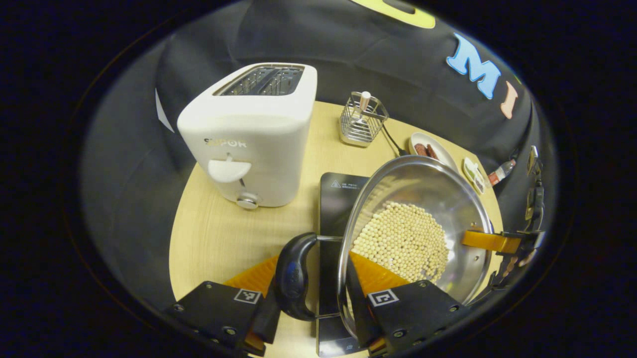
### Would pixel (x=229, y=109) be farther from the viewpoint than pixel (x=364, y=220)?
nope

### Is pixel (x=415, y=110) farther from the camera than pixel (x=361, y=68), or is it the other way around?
Pixel (x=415, y=110) is deeper.

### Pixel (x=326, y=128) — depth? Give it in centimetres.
About 37.8 cm.

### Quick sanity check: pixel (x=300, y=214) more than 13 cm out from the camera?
yep

